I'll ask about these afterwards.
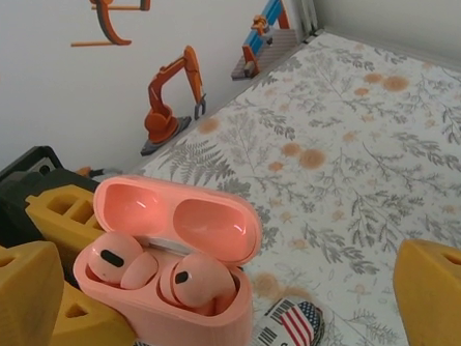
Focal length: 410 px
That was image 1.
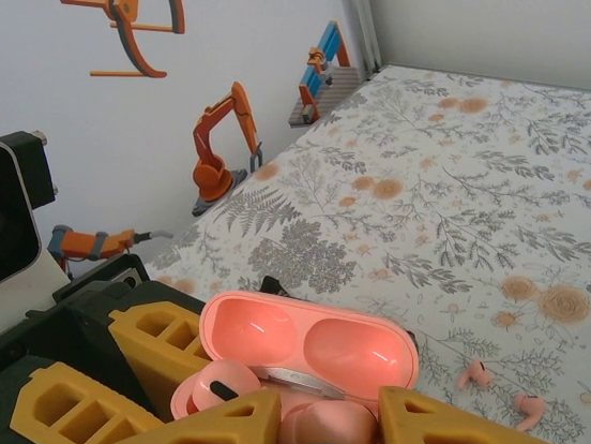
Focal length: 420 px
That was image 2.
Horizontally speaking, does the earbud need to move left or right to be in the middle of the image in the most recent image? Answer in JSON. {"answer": "left"}
